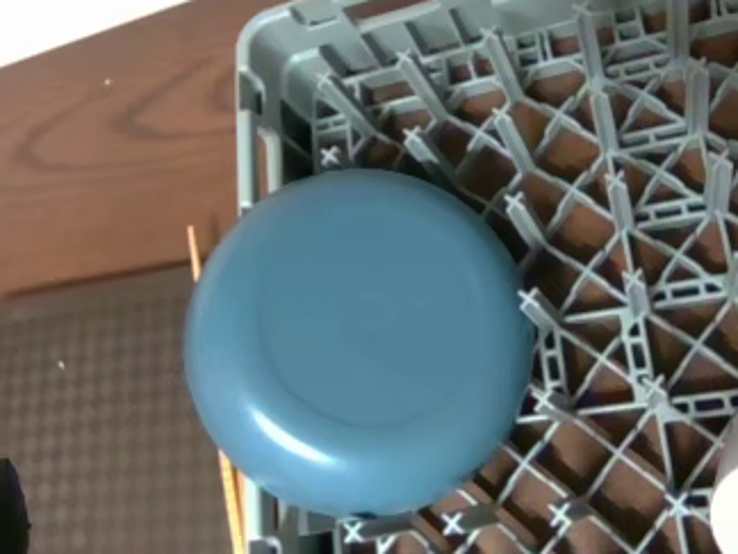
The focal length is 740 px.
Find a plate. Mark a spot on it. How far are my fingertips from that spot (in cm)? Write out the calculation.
Where the fingertips would meet: at (410, 521), depth ≈ 9.5 cm
Plate: at (354, 345), depth ≈ 37.9 cm
Forward = object depth − fingertip depth = 37.9 − 9.5 = 28.4 cm
Right of the fingertips ≈ -2.9 cm
Down from the fingertips ≈ 1.4 cm
Distance = √(forward² + right² + down²) = √(28.4² + (-2.9)² + 1.4²) = 28.6 cm
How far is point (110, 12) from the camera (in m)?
0.654
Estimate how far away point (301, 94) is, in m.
0.535
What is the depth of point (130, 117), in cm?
62.9
